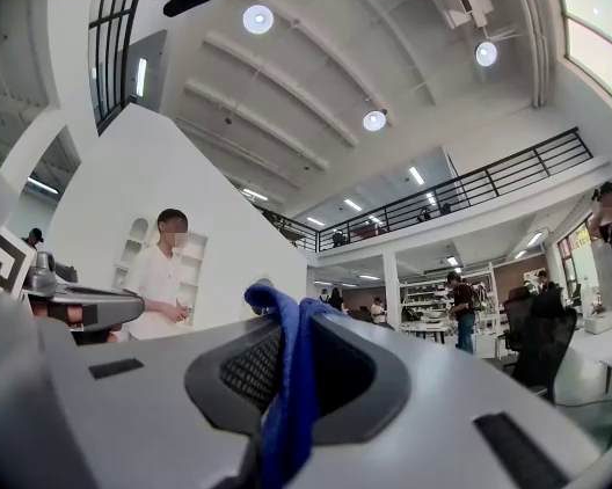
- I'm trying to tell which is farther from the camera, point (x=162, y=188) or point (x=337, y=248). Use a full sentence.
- Looking at point (x=162, y=188) and point (x=337, y=248), the one further back is point (x=337, y=248).
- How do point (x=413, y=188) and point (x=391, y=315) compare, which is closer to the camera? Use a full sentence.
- In this photo, of point (x=413, y=188) and point (x=391, y=315), the one closer to the camera is point (x=391, y=315).
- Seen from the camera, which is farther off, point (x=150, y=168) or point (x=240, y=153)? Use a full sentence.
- Of point (x=150, y=168) and point (x=240, y=153), the camera is farther from point (x=240, y=153).
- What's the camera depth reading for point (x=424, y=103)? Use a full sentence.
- The camera sees point (x=424, y=103) at a depth of 3.55 m.
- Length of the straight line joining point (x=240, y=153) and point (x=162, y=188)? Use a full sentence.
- Measured in 3D, the distance from point (x=240, y=153) to point (x=162, y=188) is 4.74 m.
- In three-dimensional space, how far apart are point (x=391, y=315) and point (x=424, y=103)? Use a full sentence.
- The real-world distance between point (x=391, y=315) and point (x=424, y=103) is approximately 5.89 m.
